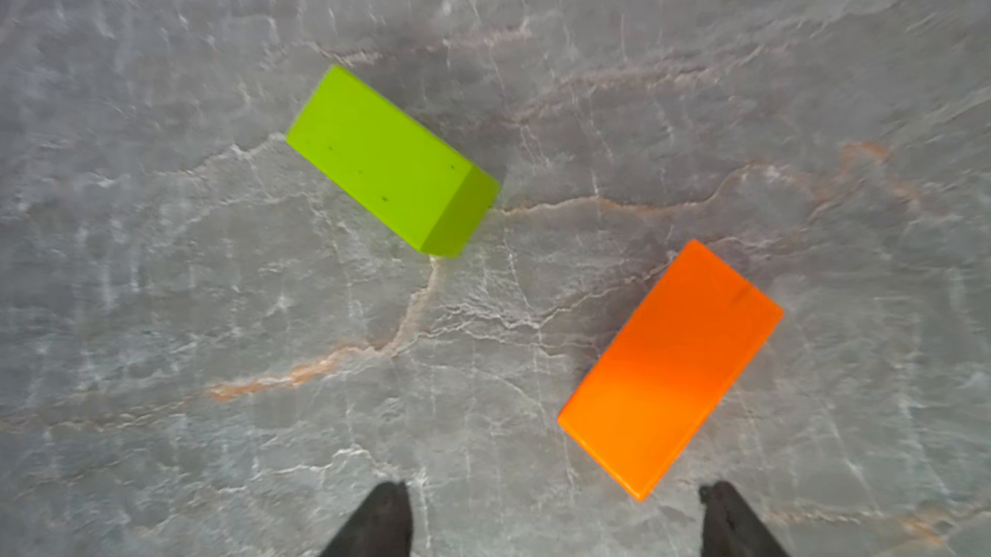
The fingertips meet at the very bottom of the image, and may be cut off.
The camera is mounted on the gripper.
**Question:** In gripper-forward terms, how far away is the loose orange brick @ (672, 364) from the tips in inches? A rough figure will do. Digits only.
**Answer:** 2

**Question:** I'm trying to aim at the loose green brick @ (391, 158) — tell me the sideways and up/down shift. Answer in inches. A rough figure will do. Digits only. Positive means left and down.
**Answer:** (+2, -1)

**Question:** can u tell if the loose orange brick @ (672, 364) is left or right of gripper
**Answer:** right

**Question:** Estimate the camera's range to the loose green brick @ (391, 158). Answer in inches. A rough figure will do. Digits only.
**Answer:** 7

